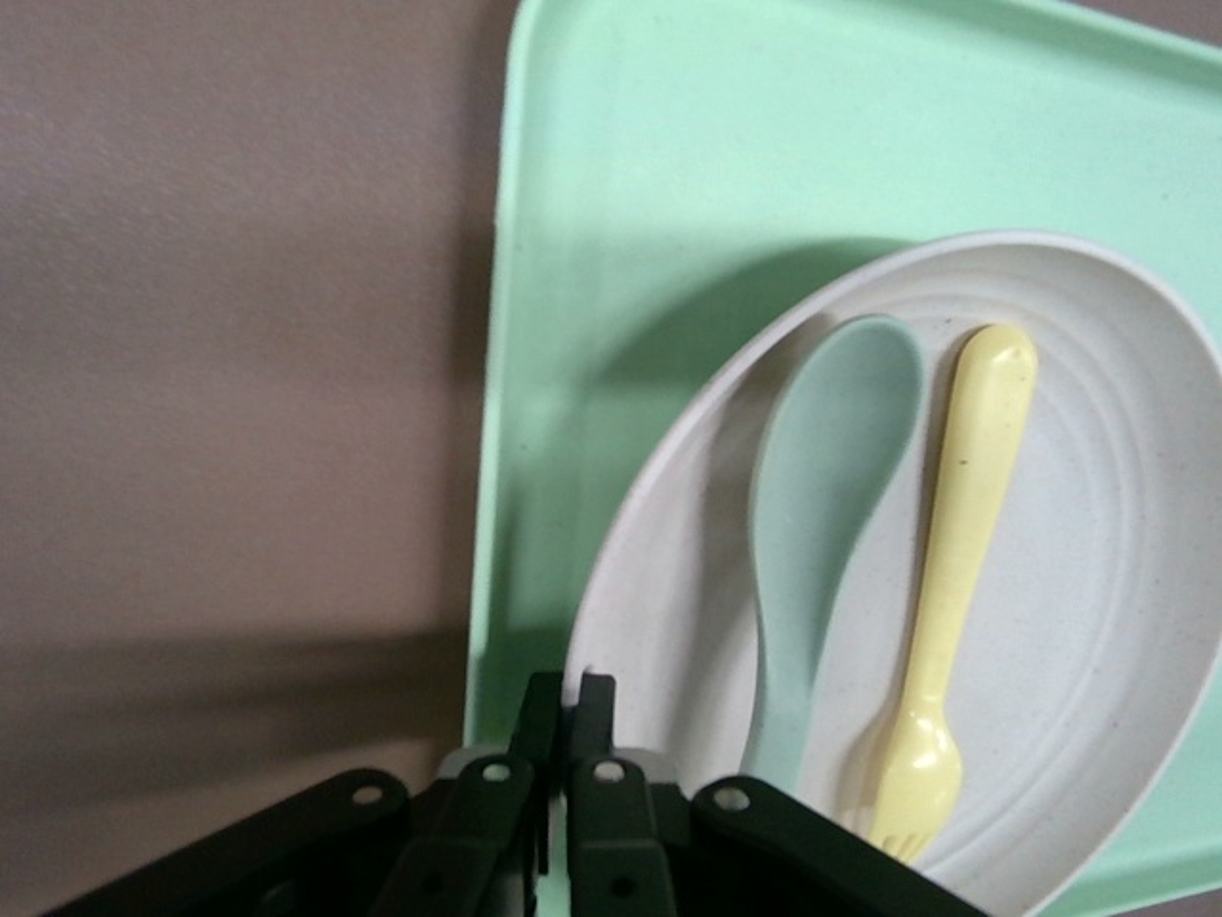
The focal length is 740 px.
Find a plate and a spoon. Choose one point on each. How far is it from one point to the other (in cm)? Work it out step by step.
Plate: at (1089, 650), depth ≈ 21.2 cm
Spoon: at (842, 421), depth ≈ 15.4 cm
Difference across the image ≈ 11.0 cm
Depth difference = 21.2 − 15.4 = 5.8 cm
Total distance = √(difference across the image² + depth difference²) = √(11.0² + 5.8²) = 12.4 cm
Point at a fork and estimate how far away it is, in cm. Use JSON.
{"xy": [995, 373], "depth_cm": 16.7}
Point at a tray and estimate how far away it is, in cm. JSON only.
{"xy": [711, 157], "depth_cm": 14.9}
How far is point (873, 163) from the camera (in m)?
0.164
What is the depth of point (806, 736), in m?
0.174
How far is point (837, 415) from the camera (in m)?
0.153
